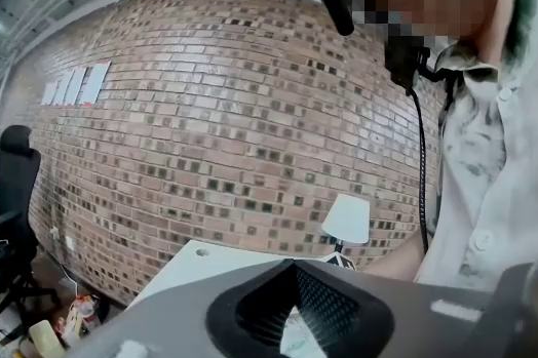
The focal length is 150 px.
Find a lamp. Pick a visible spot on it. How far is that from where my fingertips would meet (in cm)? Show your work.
Where the fingertips would meet: at (300, 258), depth ~ 11.0 cm
Lamp: at (347, 217), depth ~ 60.3 cm
Forward = object depth - fingertip depth = 60.3 - 11.0 = 49.3 cm
Right of the fingertips ~ 22.5 cm
Down from the fingertips ~ 7.4 cm
Distance = sqrt(forward**2 + right**2 + down**2) = sqrt(49.3**2 + 22.5**2 + 7.4**2) = 54.7 cm
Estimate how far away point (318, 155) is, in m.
0.72
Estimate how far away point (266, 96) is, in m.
0.65
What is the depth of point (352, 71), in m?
0.72
